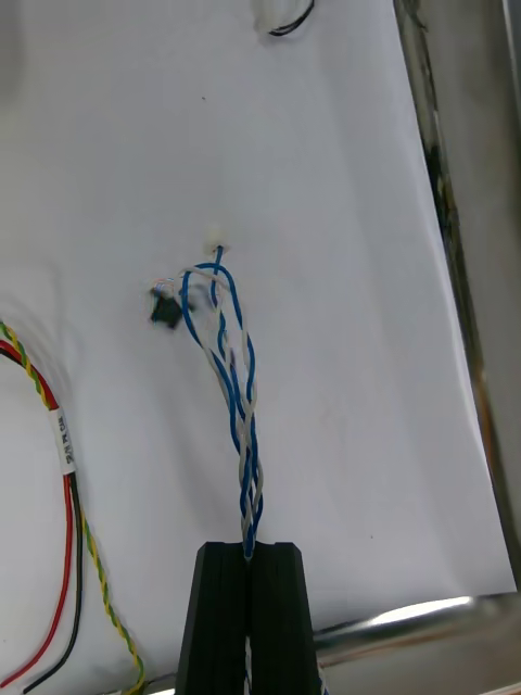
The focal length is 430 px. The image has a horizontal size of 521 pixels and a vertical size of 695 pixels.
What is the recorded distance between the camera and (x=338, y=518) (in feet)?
0.523

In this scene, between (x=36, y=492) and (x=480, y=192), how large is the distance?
0.588 feet

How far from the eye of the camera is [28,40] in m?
0.123

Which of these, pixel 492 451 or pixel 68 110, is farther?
pixel 492 451

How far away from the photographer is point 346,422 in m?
0.152

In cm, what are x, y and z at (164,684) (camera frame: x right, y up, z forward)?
(-3.4, -13.4, 16.8)

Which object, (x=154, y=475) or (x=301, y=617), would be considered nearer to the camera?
(x=301, y=617)

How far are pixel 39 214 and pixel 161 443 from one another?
0.278ft

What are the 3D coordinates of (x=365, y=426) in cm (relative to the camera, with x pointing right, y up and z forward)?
(4.1, -2.8, 15.3)

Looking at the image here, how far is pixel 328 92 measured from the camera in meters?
0.130

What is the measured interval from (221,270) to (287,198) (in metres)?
0.031

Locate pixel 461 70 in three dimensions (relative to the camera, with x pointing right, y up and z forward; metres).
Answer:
(0.058, 0.077, 0.117)

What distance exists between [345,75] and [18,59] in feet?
0.318

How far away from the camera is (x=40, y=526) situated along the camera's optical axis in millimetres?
154

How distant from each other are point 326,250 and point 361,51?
60 millimetres

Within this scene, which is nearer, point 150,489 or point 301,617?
point 301,617

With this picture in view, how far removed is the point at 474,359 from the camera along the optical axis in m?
0.149

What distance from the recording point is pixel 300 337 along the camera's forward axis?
145 mm

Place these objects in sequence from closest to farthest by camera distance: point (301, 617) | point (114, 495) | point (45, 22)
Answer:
point (301, 617) < point (45, 22) < point (114, 495)

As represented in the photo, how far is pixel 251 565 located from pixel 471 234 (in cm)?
12.1

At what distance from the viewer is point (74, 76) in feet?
0.412

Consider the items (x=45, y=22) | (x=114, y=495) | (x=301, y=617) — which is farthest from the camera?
(x=114, y=495)

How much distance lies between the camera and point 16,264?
0.445ft
